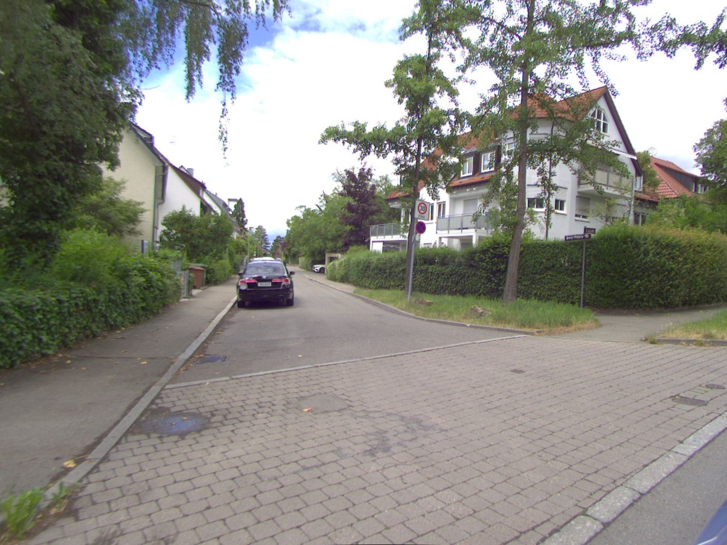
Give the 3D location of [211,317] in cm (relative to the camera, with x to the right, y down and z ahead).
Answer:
(-381, 108, 1157)

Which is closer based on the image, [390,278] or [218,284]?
[390,278]

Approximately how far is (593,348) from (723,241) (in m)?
12.3

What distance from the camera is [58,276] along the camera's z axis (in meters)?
7.14

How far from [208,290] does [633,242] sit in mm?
16531

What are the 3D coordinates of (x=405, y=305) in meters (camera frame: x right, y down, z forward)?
(1.38, 1.03, 14.48)

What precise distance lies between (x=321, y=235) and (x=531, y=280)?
38.1m

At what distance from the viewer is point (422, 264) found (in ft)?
67.8

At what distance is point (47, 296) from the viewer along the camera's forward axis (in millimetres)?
6331

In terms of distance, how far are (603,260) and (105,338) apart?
13980mm

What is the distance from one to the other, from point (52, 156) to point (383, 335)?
608cm

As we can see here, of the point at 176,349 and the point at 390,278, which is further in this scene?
the point at 390,278

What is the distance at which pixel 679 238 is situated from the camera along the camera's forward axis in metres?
14.2

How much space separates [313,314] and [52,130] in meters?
7.39

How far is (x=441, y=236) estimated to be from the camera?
29378 millimetres

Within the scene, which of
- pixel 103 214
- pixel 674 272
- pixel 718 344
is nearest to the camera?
pixel 718 344

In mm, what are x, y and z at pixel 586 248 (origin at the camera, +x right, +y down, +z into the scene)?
(7522, -790, 14793)

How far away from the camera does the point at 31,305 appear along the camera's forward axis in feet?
19.3

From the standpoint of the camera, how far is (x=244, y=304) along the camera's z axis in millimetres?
14943

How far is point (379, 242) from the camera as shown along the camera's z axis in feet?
125

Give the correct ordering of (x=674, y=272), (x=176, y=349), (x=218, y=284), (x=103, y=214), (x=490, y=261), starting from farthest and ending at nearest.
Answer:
(x=218, y=284)
(x=103, y=214)
(x=490, y=261)
(x=674, y=272)
(x=176, y=349)

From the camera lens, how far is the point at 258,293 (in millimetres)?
14175

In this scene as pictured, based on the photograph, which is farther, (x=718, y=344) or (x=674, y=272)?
(x=674, y=272)
